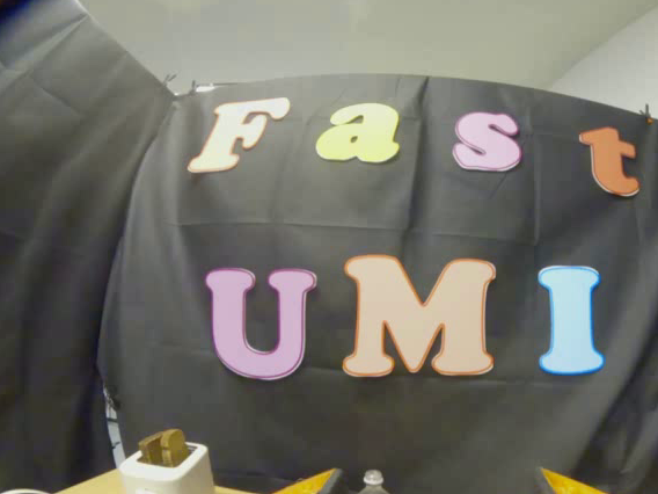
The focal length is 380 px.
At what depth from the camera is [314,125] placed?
3.717ft

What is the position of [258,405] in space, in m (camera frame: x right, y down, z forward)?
(-0.193, 0.421, 0.848)

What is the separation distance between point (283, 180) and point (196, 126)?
1.567ft

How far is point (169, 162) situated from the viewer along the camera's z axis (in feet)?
3.81

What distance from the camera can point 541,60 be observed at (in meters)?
2.42

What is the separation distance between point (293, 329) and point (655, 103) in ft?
6.67

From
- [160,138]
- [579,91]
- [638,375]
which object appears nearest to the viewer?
[638,375]

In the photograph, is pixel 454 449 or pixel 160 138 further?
pixel 160 138

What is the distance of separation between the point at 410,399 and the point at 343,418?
0.17 meters

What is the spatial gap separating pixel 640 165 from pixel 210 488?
1589mm

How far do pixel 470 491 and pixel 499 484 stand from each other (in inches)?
2.92

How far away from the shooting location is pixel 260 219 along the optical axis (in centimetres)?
102.5

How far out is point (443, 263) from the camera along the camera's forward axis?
898 mm

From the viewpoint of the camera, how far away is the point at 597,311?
0.77m

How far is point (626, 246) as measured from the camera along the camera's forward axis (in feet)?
2.72

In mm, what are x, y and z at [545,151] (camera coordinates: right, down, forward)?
(611, -366, 987)

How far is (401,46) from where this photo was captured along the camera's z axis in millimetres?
2487

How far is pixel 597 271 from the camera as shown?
811 mm

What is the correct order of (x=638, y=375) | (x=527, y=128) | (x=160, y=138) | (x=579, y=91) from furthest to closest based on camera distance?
1. (x=579, y=91)
2. (x=160, y=138)
3. (x=527, y=128)
4. (x=638, y=375)

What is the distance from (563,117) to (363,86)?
2.222 feet

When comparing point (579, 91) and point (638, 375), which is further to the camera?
point (579, 91)

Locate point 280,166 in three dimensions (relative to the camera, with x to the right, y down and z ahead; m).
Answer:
(-0.150, -0.269, 1.085)

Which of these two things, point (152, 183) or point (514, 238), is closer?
point (514, 238)
